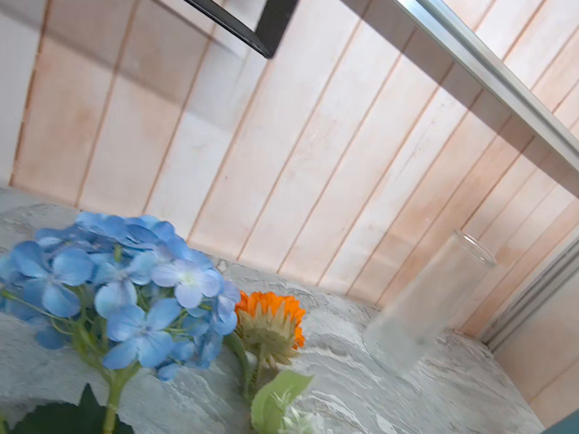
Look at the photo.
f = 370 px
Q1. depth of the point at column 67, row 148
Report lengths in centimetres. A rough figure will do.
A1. 45 cm

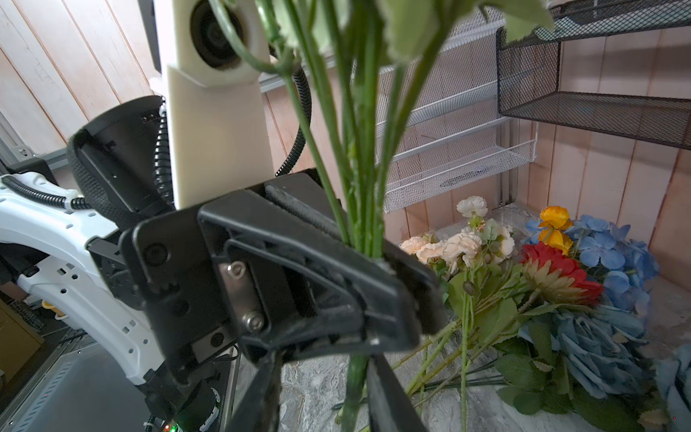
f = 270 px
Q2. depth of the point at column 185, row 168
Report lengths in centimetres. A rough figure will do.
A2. 10 cm

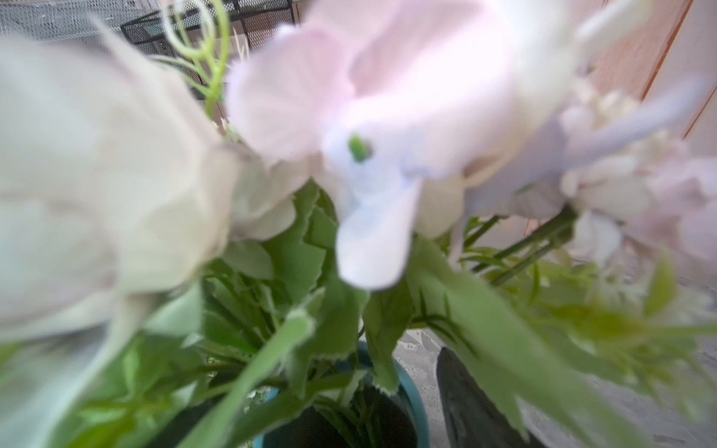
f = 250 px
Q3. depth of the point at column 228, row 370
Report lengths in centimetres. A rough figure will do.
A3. 9 cm

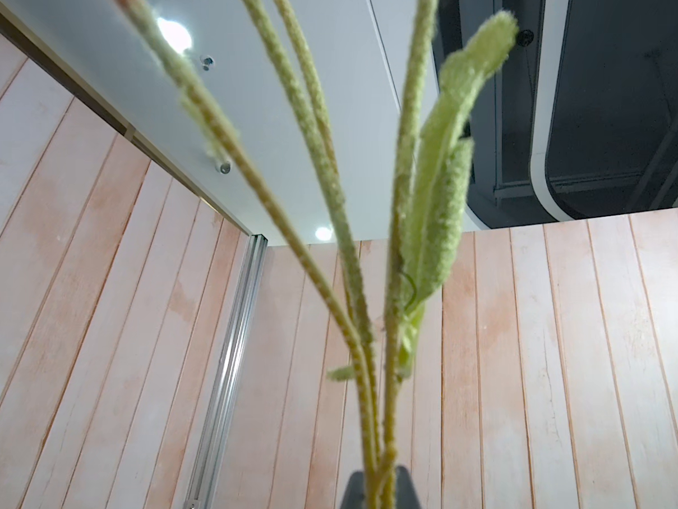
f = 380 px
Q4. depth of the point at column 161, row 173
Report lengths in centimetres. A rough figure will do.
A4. 74 cm

